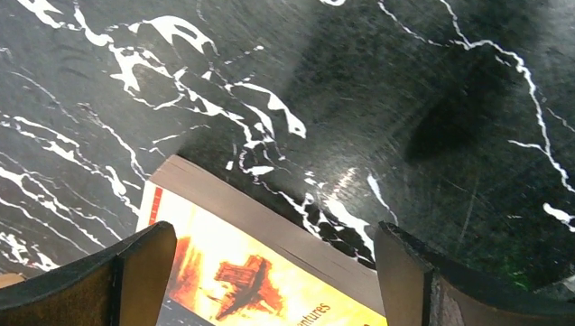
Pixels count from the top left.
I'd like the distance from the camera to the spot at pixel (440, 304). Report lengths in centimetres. Depth: 8.3cm.
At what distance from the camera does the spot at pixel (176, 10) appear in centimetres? The spot at pixel (176, 10) sits about 15.7cm away.
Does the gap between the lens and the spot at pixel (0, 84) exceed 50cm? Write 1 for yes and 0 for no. 0
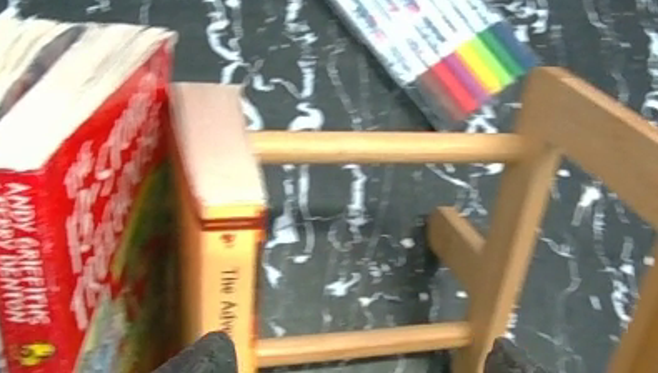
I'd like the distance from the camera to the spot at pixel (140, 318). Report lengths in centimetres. Depth: 27.6cm.
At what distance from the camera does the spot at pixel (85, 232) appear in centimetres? The spot at pixel (85, 232) sits about 20.1cm away.
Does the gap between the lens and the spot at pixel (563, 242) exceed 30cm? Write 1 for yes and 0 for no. 1
